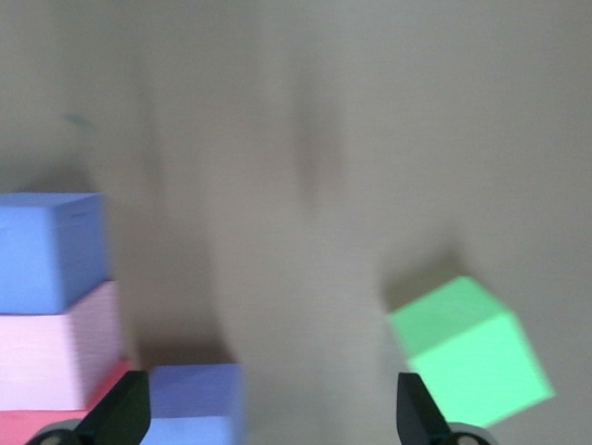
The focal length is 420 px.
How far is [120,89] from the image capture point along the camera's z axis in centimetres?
26.3

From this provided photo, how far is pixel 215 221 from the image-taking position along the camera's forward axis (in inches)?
10.92

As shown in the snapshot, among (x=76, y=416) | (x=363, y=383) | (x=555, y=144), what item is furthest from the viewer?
(x=363, y=383)

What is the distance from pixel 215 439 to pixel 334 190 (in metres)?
0.17

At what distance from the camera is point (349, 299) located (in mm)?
286

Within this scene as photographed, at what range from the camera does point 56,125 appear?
26.8 centimetres

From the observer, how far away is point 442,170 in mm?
270

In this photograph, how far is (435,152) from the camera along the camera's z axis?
0.27 meters

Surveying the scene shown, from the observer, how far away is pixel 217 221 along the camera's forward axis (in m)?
0.28

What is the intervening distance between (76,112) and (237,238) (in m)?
0.13

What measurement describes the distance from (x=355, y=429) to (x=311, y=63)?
256 mm

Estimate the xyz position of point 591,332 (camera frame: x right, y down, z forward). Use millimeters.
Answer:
(207, 77, 288)

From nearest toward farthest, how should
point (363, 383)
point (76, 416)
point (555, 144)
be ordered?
point (76, 416)
point (555, 144)
point (363, 383)

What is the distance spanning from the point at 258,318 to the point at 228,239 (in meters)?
0.06

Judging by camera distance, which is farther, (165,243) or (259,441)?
(259,441)

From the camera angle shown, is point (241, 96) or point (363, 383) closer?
point (241, 96)

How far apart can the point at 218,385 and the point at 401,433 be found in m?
0.16

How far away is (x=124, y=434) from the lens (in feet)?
0.42

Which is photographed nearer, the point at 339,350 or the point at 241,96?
the point at 241,96

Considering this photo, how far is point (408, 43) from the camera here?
0.26 metres

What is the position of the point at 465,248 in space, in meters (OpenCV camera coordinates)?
(0.113, 0.017, 0.279)

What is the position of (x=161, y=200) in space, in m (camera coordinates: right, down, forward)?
(-0.088, -0.014, 0.275)

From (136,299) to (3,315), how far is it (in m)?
0.08
